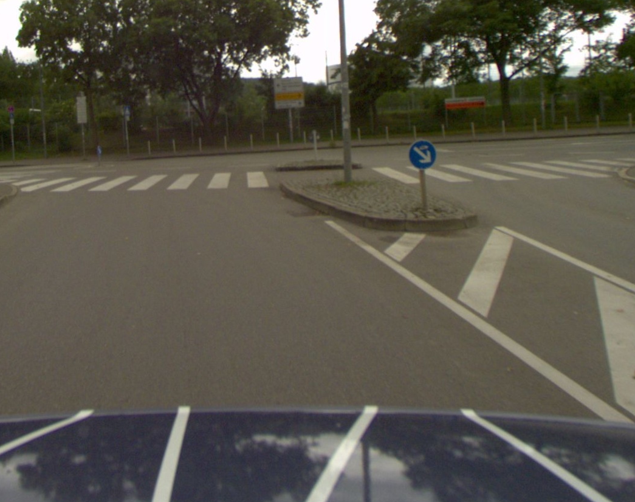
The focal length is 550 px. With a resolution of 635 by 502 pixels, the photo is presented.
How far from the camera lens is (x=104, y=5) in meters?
31.2

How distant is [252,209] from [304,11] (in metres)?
32.2

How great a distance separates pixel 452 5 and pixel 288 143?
12.8 meters

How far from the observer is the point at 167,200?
1211 centimetres

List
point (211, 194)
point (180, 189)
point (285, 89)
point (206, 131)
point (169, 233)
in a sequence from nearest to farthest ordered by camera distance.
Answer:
point (169, 233) → point (211, 194) → point (180, 189) → point (285, 89) → point (206, 131)

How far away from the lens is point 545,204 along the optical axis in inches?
427

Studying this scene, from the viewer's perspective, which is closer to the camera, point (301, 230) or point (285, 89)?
point (301, 230)

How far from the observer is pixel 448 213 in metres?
8.78

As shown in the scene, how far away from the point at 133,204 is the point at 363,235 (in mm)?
5566

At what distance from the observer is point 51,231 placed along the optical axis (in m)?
8.52

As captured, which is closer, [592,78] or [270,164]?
[270,164]

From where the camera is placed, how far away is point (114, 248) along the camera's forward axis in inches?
290

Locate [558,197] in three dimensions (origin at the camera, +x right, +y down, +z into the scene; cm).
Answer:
(427, -110, 1162)

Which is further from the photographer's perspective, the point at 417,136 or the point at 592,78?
the point at 592,78

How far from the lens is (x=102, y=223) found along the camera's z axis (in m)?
9.28

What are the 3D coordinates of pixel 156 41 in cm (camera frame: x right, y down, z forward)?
(-908, -1177, 2911)

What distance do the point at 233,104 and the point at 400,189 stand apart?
98.2 feet

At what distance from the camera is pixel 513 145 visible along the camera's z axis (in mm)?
27740

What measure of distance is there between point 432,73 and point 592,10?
9.39 m

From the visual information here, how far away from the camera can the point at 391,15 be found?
36.9 meters

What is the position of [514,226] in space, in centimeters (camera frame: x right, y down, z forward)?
(266, -43, 885)

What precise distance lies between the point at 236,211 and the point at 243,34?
2275cm

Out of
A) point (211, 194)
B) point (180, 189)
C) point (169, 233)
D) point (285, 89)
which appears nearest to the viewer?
point (169, 233)
